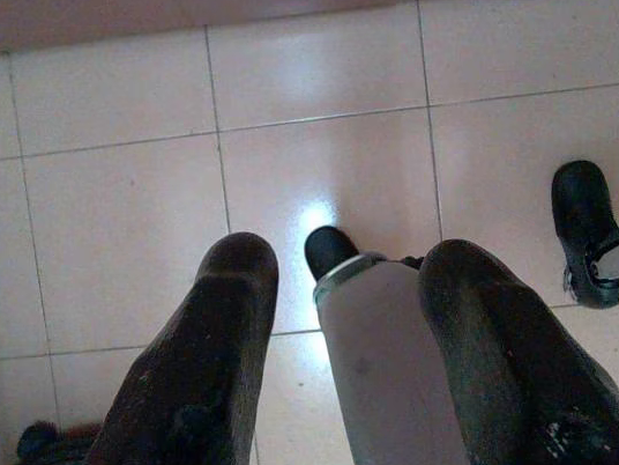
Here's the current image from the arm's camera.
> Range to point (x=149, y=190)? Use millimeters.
656 mm
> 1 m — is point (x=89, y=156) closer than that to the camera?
yes
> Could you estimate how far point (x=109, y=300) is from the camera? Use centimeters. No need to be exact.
67 cm
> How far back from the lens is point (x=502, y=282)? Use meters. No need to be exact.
0.08 m
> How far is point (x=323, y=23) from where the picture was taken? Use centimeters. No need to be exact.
61 cm
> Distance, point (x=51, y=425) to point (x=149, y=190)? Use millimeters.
383 mm
